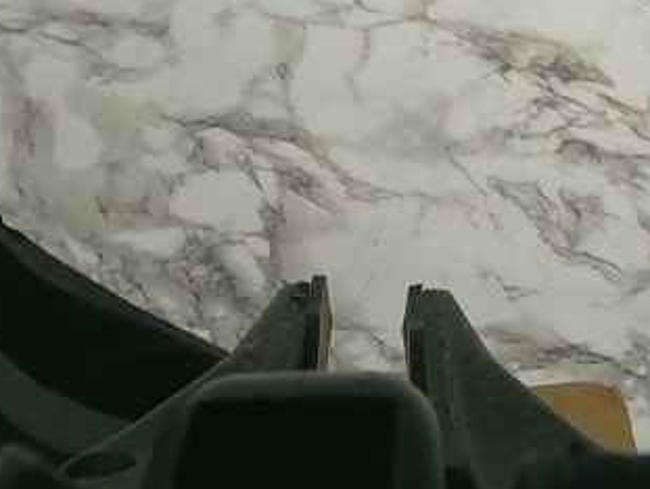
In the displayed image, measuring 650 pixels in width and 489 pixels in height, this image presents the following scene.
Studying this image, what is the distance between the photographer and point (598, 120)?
47.4 centimetres

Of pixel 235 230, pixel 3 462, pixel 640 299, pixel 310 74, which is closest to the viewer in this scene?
pixel 3 462

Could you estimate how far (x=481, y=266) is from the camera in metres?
0.450

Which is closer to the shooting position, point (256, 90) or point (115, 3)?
point (256, 90)

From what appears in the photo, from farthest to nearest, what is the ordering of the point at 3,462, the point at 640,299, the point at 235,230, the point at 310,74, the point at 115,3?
the point at 115,3 → the point at 310,74 → the point at 235,230 → the point at 640,299 → the point at 3,462

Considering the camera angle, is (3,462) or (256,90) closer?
(3,462)

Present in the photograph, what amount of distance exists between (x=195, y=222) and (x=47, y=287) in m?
0.284

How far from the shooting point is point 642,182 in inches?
17.90

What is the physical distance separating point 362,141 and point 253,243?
0.089m

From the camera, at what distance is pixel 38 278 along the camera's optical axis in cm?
20.0

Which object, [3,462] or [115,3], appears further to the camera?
[115,3]

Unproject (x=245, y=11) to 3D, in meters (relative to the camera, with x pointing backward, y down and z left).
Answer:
(-0.541, -0.154, 0.052)

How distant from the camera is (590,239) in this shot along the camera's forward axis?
0.446 m

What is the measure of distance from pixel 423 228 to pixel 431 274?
28mm

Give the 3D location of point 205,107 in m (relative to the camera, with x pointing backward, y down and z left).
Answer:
(-0.515, -0.085, 0.073)

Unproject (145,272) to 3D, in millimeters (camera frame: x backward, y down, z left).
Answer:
(-478, 16, 100)

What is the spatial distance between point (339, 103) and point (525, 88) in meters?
0.115

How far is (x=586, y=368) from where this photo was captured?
1.378 feet

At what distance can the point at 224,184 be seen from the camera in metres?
0.492

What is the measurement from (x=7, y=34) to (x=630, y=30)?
0.408 m

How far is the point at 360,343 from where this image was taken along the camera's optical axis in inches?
17.44

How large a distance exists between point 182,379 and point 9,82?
1.235ft

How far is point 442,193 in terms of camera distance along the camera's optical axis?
0.470 metres
